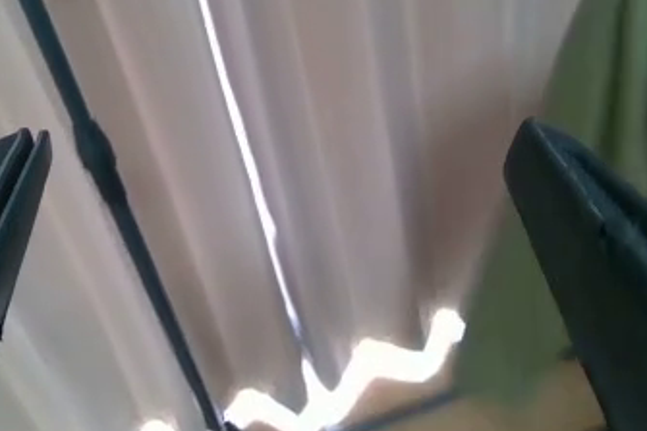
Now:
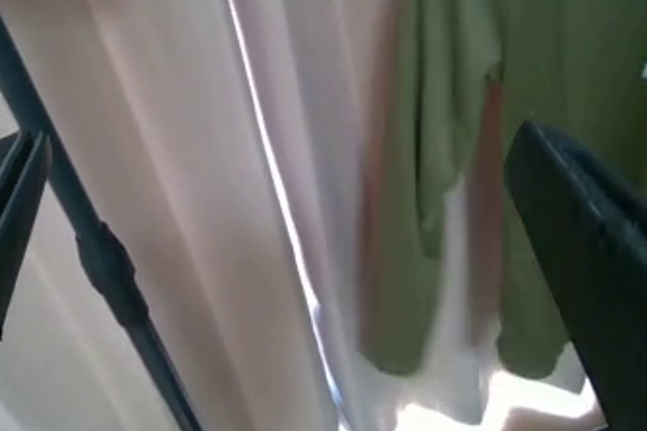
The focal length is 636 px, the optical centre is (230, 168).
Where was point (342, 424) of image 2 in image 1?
[304, 354]
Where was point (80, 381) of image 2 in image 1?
[75, 294]
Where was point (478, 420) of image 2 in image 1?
[420, 346]
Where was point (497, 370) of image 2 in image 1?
[439, 306]
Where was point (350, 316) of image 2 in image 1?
[302, 241]
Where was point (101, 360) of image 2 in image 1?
[93, 275]
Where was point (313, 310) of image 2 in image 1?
[270, 234]
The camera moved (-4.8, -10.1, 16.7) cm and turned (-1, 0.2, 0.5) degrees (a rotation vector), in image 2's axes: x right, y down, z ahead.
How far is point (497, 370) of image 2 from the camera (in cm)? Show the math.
In image 1: (439, 306)
Lens distortion: small
With the camera's turn undone = (439, 306) rotated by (1, -0.2, -0.5) degrees = (437, 292)
Parallax in y = 292 - 370 = -78 px
Pixels from centre = 292 - 168 = 124 px
Depth = (focal length * move down - pixels from centre * move ahead) / parallax = (636 * (-10.1) - 124 * 16.7) / (-78) = (-6423.6 - 2070.8) / (-78) = -8494.4 / (-78) = 108.9 cm
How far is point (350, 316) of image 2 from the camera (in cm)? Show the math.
In image 1: (302, 241)
Lens distortion: small
With the camera's turn undone = (302, 241) rotated by (1, -0.2, -0.5) degrees = (300, 229)
Parallax in y = 229 - 316 = -87 px
Pixels from centre = 229 - 168 = 61 px
Depth = (focal length * move down - pixels from centre * move ahead) / parallax = (636 * (-10.1) - 61 * 16.7) / (-87) = (-6423.6 - 1018.7) / (-87) = -7442.3 / (-87) = 85.5 cm
